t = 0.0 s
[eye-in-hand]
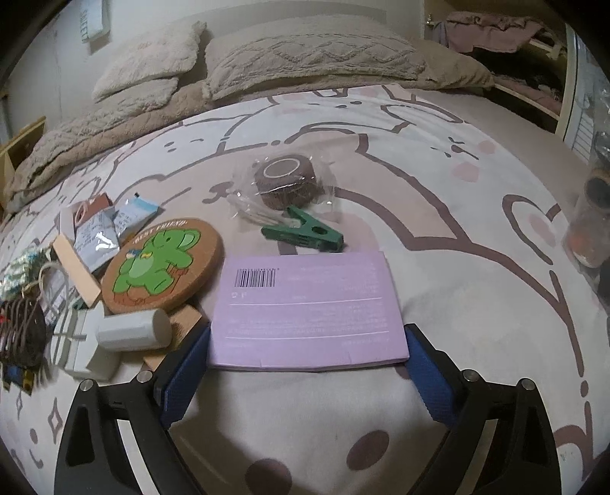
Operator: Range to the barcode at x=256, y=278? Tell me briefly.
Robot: Looks like 12.5 centimeters.
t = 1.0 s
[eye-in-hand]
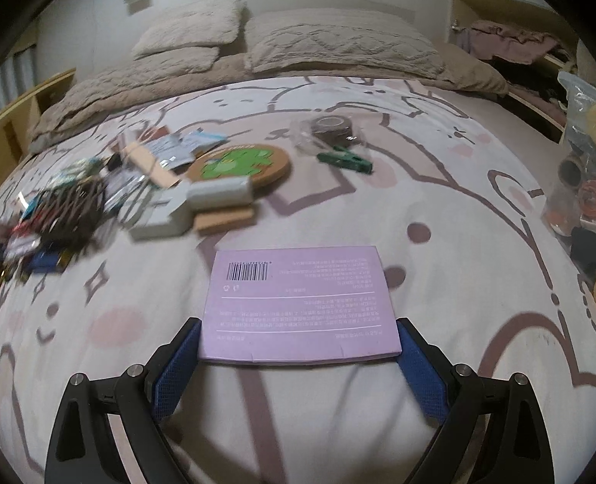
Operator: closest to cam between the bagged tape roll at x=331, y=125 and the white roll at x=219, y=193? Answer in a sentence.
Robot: The white roll is nearer.
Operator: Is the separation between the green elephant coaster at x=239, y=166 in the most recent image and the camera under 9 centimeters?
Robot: No
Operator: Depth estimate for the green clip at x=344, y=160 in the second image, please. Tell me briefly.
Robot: Roughly 20.7 centimeters.
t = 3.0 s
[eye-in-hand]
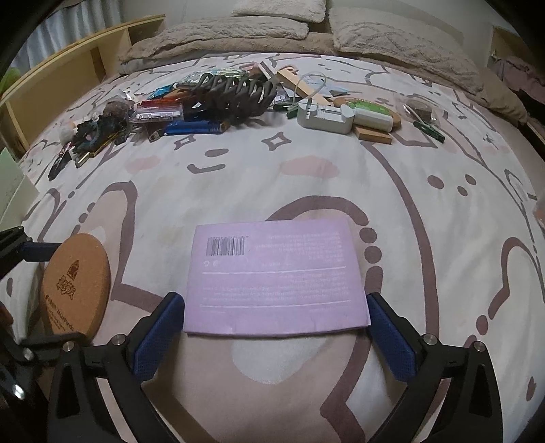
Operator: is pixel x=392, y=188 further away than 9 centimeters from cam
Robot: Yes
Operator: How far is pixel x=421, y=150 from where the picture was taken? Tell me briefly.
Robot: Looks like 18.8 centimeters.
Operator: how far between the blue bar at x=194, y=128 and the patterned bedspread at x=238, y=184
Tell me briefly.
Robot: Roughly 11.9 centimeters.
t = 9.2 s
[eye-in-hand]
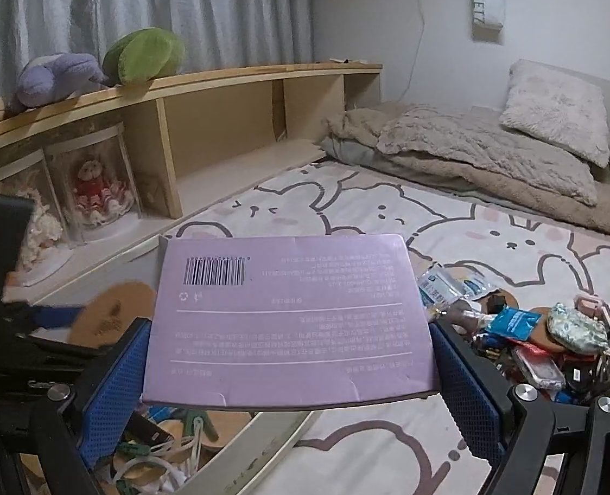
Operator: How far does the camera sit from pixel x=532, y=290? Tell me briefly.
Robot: Roughly 48.6 centimeters from the viewpoint.
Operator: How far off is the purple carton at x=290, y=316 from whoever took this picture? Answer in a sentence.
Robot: I'd say 10.9 centimeters.
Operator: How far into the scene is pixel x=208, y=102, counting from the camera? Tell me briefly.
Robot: Maybe 90.9 centimeters.
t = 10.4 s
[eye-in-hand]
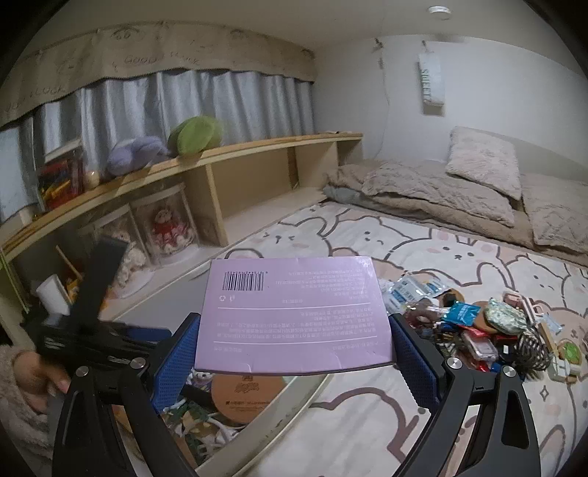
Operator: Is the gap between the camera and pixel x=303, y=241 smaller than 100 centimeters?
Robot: Yes
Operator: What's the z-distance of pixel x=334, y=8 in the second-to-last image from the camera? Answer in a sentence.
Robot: It's 119.2 centimeters away.
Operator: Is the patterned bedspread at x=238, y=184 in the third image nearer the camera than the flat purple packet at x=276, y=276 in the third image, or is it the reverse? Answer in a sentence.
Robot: The flat purple packet is closer.
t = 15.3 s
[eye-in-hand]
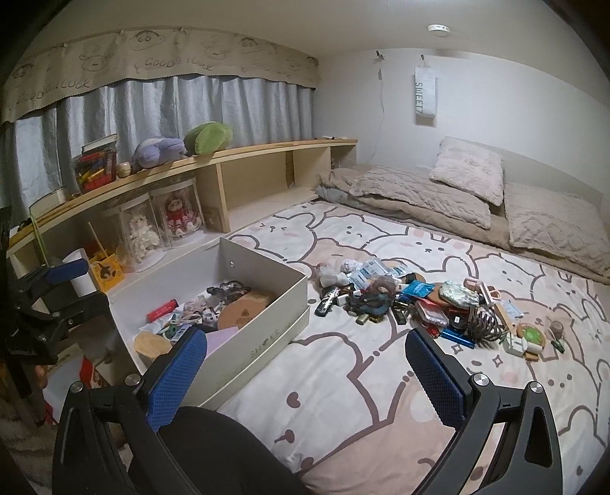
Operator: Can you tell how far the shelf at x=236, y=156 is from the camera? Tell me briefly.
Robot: Looks like 71.4 centimeters.
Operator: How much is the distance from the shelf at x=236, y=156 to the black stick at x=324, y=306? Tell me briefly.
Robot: ~57.1 centimeters
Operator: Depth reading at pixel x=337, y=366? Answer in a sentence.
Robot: Pixel x=337, y=366 sits about 37.8 centimeters away.
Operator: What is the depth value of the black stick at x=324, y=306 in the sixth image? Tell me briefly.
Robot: About 50.6 centimeters.
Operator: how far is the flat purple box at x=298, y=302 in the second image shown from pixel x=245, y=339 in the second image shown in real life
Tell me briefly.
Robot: 3.1 centimeters or so.
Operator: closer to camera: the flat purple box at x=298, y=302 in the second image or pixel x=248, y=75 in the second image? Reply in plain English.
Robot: Should be the flat purple box at x=298, y=302 in the second image.
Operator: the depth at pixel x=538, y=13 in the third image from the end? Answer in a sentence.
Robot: I'd estimate 75.2 centimeters.
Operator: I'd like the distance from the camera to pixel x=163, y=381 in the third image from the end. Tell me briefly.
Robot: Close to 9.3 centimeters.
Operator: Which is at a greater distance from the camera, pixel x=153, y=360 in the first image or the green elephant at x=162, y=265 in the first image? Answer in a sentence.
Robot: The green elephant at x=162, y=265 in the first image is the more distant one.
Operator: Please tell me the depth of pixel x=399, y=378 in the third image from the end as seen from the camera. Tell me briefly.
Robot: About 9.6 centimeters.
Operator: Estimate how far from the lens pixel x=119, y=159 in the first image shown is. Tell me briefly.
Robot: Around 32.8 centimeters.
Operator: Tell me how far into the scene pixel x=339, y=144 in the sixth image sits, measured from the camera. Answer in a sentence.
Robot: It's roughly 123.4 centimeters from the lens.
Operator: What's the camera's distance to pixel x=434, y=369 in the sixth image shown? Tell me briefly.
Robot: About 7.8 centimeters.
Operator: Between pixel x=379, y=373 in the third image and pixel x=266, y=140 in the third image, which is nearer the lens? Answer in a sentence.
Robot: It's pixel x=379, y=373 in the third image.
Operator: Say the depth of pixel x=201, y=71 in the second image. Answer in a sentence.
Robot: I'd estimate 51.3 centimeters.
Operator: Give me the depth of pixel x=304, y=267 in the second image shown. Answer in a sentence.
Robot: I'd estimate 12.4 centimeters.
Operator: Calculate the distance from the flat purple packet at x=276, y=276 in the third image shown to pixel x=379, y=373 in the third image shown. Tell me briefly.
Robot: Roughly 7.5 centimeters.
